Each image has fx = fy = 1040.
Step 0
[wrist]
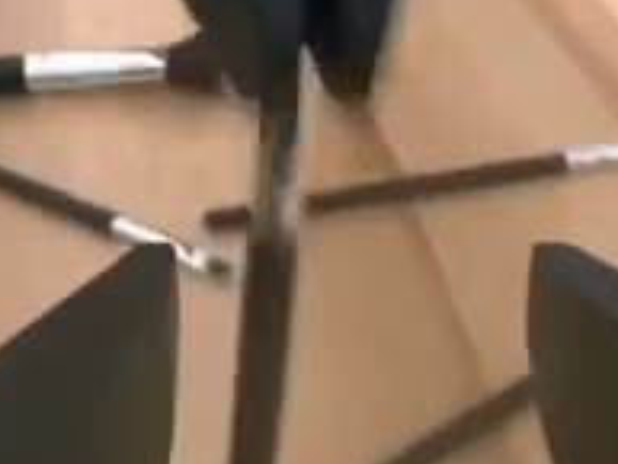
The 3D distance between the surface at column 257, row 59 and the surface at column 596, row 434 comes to 0.04 meters.
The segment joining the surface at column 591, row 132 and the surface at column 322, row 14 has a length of 0.23 meters.
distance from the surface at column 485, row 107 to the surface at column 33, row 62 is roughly 0.15 meters
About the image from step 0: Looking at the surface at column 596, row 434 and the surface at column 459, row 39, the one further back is the surface at column 459, row 39.
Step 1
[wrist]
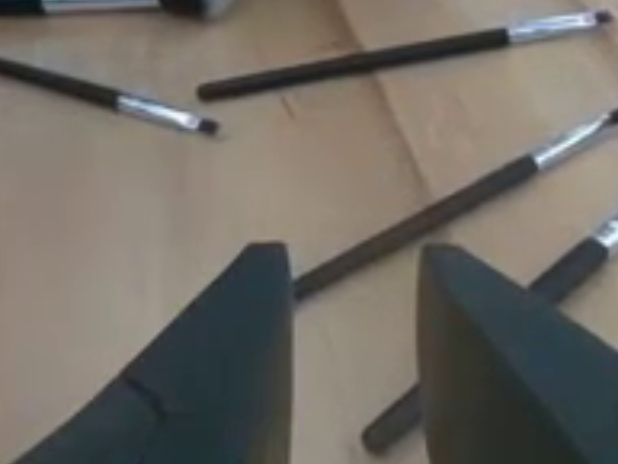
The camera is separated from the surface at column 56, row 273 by 0.29 meters.
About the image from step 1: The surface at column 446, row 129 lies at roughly 0.32 meters from the camera.
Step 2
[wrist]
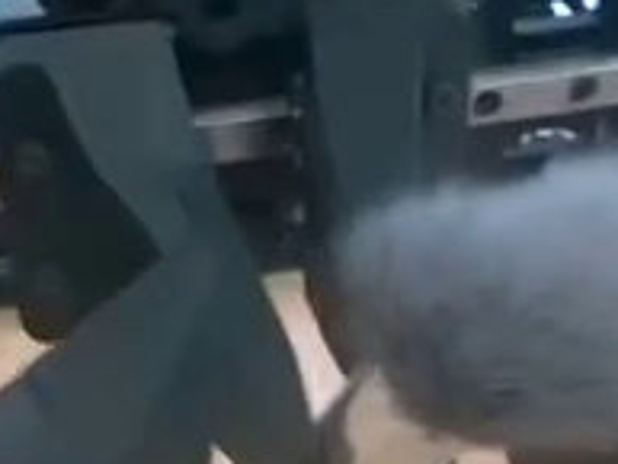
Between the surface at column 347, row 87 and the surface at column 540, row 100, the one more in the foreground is the surface at column 347, row 87.
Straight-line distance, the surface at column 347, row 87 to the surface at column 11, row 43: 0.05 meters.
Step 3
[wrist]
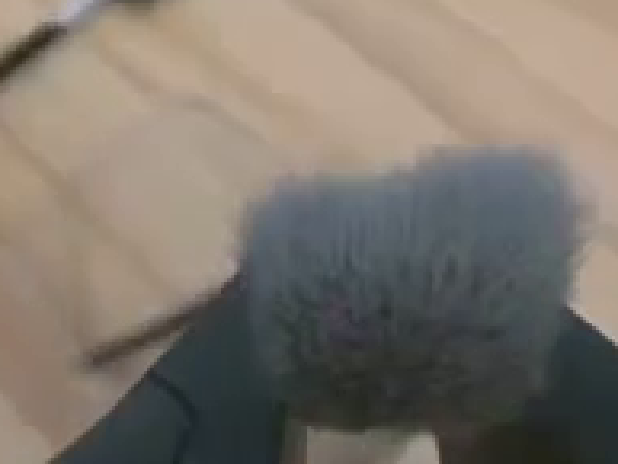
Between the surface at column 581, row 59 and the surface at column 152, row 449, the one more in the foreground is the surface at column 152, row 449.
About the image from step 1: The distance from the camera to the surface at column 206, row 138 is 0.32 meters.
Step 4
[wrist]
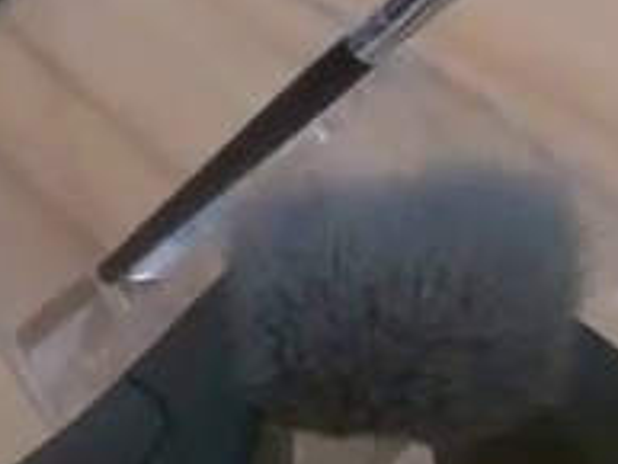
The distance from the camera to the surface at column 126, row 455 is 0.06 meters.
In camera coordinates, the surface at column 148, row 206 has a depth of 0.24 meters.
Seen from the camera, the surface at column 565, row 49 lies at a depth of 0.22 meters.
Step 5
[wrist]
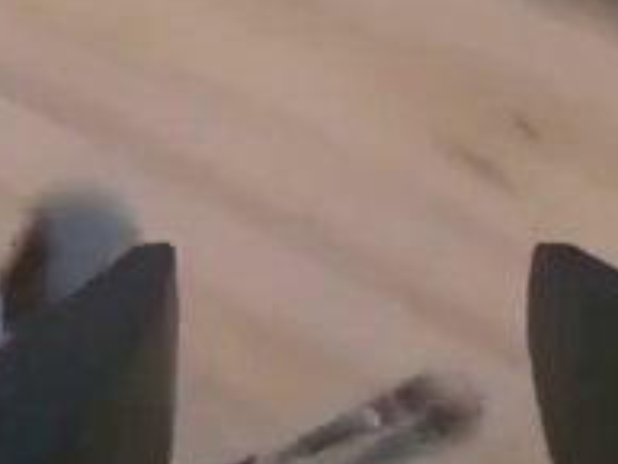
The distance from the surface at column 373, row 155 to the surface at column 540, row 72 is 0.06 meters.
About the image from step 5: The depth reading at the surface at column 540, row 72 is 0.33 meters.
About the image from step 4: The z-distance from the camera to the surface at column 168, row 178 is 0.24 meters.
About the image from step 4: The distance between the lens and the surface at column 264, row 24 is 0.25 meters.
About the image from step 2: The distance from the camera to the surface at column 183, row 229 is 0.15 meters.
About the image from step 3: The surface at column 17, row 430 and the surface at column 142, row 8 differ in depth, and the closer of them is the surface at column 17, row 430.
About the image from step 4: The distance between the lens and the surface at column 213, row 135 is 0.24 meters.
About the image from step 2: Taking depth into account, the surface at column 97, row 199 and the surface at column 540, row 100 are 0.09 meters apart.
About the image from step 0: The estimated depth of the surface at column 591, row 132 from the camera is 0.31 meters.
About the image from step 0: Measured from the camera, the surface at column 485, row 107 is 0.32 meters away.
